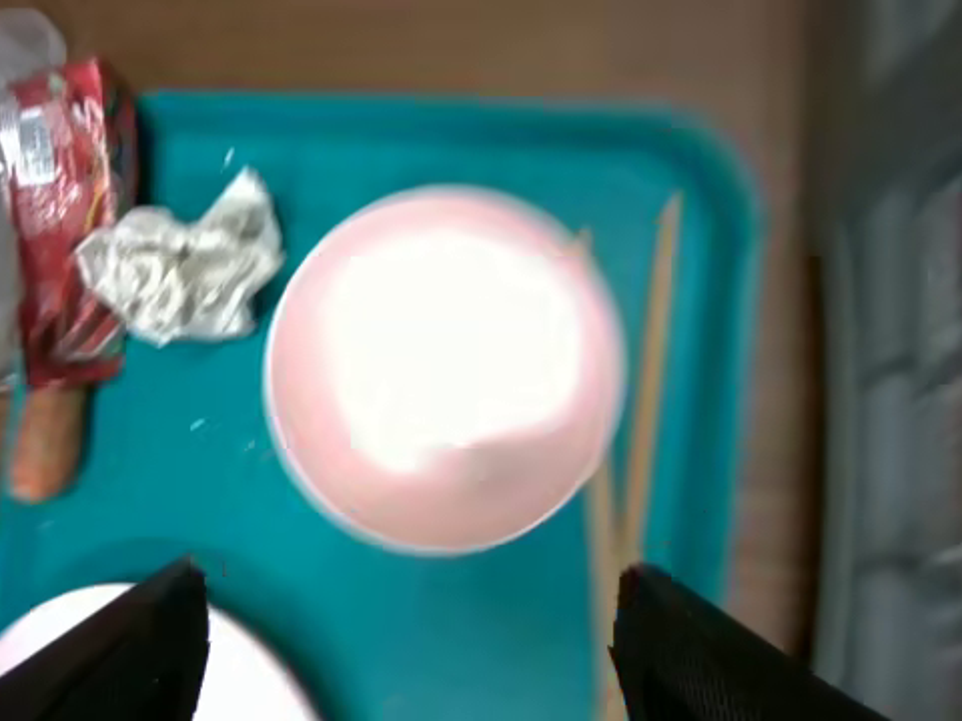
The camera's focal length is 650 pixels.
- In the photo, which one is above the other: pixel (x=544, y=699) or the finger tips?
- the finger tips
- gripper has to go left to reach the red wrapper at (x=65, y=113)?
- yes
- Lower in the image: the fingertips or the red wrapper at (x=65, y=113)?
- the fingertips
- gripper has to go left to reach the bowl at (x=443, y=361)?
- no
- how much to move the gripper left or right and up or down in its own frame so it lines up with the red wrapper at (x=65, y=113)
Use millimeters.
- 145 millimeters left; 52 millimeters up
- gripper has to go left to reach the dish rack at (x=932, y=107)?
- no
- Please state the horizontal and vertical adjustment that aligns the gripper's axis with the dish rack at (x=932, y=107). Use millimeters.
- 128 millimeters right; 61 millimeters up
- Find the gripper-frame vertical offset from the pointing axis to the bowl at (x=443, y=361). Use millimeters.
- 34 millimeters down
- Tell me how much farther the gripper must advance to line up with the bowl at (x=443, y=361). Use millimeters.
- 156 millimeters
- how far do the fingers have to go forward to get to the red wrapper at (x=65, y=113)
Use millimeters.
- 215 millimeters
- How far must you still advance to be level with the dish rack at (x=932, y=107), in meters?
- 0.099 meters
